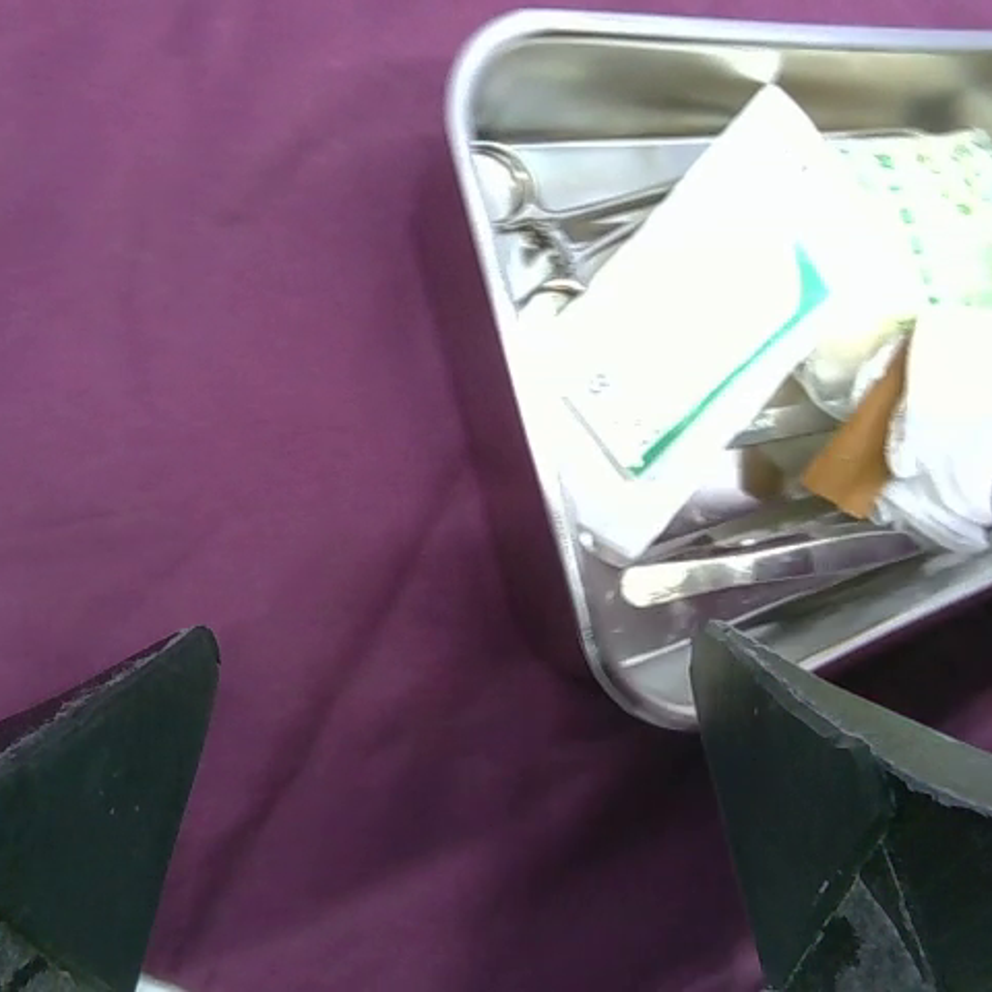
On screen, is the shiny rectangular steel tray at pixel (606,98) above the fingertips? Yes.
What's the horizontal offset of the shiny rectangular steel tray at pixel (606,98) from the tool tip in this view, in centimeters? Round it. Right: 4 centimeters.
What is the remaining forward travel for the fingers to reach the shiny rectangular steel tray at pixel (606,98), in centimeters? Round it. 14 centimeters.
